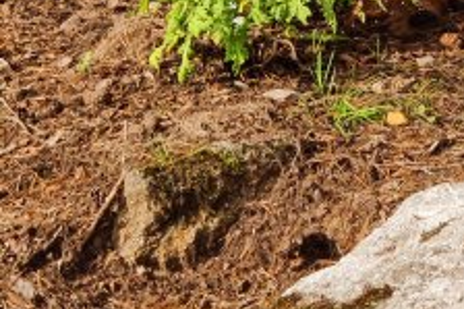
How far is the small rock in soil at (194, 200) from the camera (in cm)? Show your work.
Endpoints: (123, 173), (280, 173)
Real span ≈ 32.5 cm
Span in the image = 280 − 123 = 157 px
Focal length ≈ 1740 px
Distance = focal length × real span / span in the image = 1740 × 32.5 / 157 = 360.2 cm
